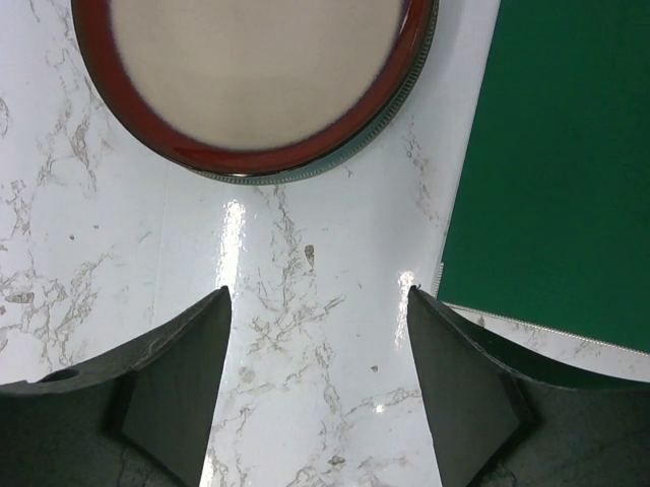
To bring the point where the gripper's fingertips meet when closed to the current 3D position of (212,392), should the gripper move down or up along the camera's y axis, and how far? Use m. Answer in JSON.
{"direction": "down", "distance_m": 0.026}

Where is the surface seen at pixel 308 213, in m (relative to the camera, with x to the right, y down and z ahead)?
(-0.010, -0.021, 0.276)

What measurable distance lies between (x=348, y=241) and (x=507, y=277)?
105mm

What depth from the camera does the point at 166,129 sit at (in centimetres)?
23.3

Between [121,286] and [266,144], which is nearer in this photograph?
[266,144]

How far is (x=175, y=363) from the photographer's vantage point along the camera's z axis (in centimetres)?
9.3

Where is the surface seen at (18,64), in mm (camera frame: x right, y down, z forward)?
(-221, -131, 286)

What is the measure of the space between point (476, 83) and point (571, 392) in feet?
0.79

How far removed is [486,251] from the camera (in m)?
0.25

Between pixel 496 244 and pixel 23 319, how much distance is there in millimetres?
364

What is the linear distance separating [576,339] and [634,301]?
50mm

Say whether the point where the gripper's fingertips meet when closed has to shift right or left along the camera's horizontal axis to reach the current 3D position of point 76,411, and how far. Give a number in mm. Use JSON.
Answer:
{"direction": "left", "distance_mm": 34}

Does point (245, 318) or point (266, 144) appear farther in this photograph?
point (245, 318)

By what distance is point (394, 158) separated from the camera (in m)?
0.26

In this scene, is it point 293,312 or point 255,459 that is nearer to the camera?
point 293,312

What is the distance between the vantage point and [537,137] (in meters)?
0.24

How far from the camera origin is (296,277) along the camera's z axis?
284mm

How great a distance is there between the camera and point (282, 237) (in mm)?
281

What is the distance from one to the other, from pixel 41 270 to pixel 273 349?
19.5 cm

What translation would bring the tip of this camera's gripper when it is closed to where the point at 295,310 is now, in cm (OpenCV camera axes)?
(-1.8, 2.7, 13.9)

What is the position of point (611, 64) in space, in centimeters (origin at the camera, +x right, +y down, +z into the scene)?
(16.2, -10.1, 22.1)

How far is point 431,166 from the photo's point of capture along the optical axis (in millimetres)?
261

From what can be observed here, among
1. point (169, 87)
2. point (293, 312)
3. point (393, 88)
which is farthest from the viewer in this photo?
point (293, 312)

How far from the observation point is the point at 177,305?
29.9 cm

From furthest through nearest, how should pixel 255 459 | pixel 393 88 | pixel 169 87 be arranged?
1. pixel 255 459
2. pixel 169 87
3. pixel 393 88

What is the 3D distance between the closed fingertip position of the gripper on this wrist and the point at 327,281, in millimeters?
133

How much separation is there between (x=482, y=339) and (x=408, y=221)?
7.03 inches
